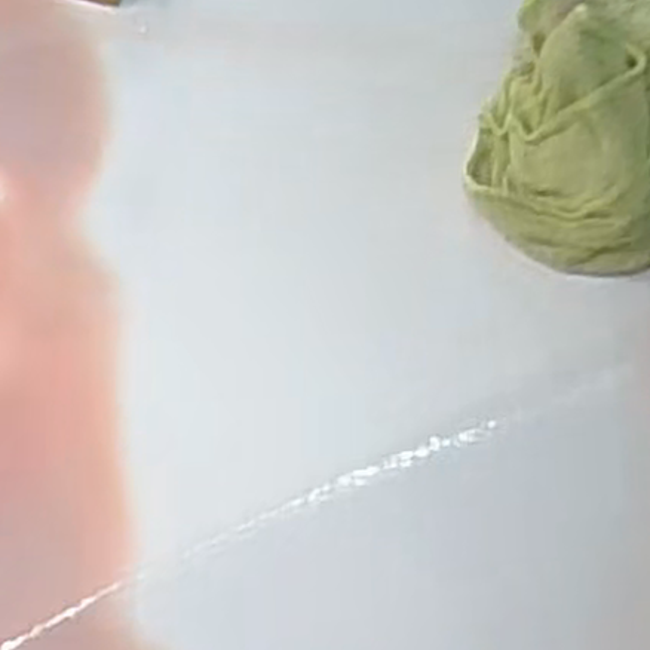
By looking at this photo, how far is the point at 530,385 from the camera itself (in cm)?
45.8

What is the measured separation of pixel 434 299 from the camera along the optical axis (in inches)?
18.49

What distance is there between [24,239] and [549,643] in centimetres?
24.2

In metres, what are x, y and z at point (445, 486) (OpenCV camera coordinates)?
(0.046, 0.061, 0.448)

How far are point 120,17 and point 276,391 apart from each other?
6.76 inches

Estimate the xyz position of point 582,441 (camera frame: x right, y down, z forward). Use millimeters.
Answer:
(98, 44, 450)

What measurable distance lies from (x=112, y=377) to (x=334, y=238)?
0.107 m

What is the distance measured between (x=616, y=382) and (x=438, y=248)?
0.087 meters

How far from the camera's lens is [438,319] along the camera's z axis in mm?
467

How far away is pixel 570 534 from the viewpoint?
0.439 meters

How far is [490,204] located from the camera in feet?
1.568

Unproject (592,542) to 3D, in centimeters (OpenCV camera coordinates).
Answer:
(9.9, 8.0, 43.7)

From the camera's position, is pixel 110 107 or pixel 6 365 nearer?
pixel 6 365

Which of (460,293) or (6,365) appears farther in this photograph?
(460,293)

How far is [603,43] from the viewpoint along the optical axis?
17.68 inches

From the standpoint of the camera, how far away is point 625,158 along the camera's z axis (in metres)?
0.450

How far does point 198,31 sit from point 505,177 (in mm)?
143

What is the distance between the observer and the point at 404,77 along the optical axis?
50.6 centimetres

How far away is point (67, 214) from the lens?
0.454 metres
